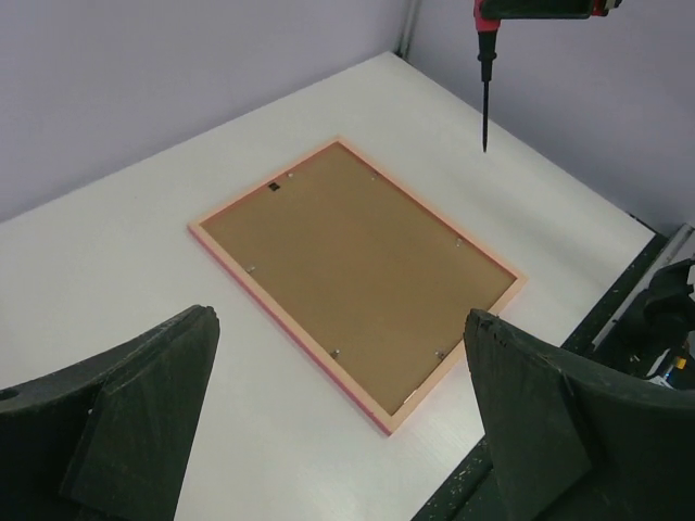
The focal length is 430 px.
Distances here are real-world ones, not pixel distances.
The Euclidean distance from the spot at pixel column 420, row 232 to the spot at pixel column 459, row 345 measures 7.9 inches.
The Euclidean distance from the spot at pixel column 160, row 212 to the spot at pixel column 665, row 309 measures 29.1 inches.
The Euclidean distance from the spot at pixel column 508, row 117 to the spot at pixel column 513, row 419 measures 38.3 inches.
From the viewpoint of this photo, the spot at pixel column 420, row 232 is 27.8 inches away.
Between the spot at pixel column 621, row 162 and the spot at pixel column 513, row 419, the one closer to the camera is the spot at pixel column 513, row 419.
